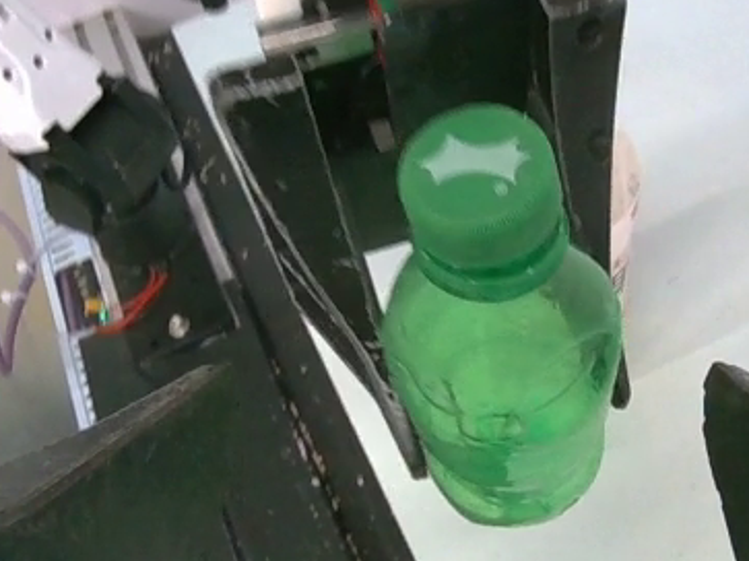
The way the green cap at 479,176 must go, vertically in the frame, to land at the green bottle is down.
To be in the horizontal centre of the wrist-camera image, the green bottle would need to be nudged to the left.
